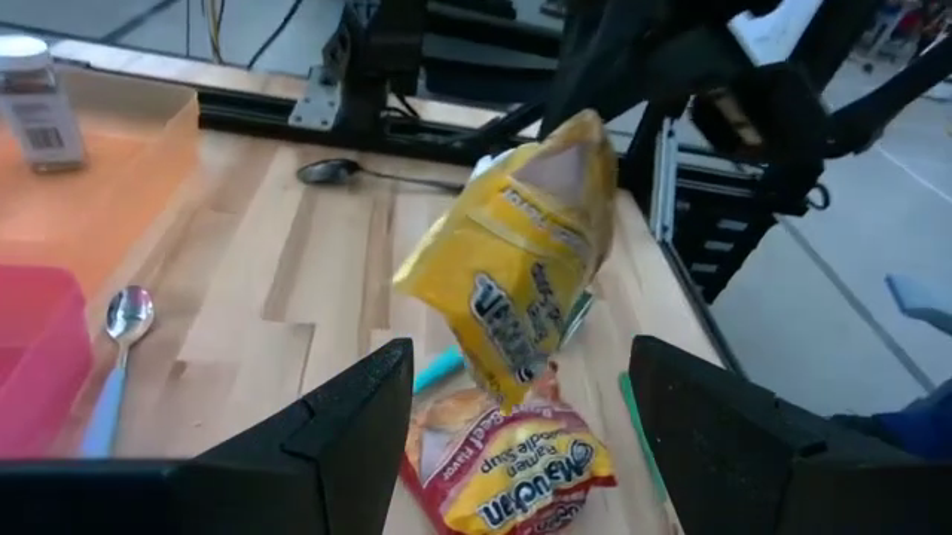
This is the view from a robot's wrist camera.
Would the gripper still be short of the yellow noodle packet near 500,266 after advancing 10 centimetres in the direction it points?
Nope.
